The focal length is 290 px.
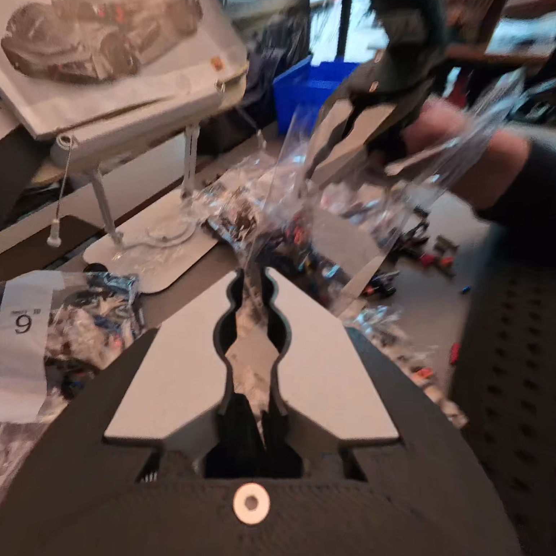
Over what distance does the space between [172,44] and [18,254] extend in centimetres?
37.0

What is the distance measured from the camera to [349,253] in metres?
0.212

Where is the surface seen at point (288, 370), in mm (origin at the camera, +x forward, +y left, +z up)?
(78, -2, -25)

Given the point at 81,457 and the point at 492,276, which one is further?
the point at 492,276

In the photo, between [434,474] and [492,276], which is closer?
[434,474]

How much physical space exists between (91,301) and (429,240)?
0.445 metres

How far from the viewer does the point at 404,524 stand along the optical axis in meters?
0.045

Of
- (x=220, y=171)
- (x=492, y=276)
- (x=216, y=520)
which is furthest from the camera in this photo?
(x=220, y=171)

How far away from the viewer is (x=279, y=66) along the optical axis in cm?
71.3

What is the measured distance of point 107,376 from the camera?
7.2 cm

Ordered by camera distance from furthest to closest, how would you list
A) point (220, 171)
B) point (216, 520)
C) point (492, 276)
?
point (220, 171), point (492, 276), point (216, 520)

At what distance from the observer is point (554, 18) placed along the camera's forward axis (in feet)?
5.692

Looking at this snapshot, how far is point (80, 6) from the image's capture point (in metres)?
0.282

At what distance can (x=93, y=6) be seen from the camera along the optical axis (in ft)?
0.958

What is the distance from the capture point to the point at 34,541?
1.62 inches

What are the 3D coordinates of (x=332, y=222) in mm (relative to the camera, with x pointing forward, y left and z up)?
(225, -39, 40)

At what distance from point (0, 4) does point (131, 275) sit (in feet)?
0.847

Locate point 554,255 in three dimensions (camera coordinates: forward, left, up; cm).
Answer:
(37.8, -32.3, 2.3)

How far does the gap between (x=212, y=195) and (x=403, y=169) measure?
32.6cm

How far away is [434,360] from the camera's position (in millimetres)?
298

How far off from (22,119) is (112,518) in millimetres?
314

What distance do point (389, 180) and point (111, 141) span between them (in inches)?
10.16
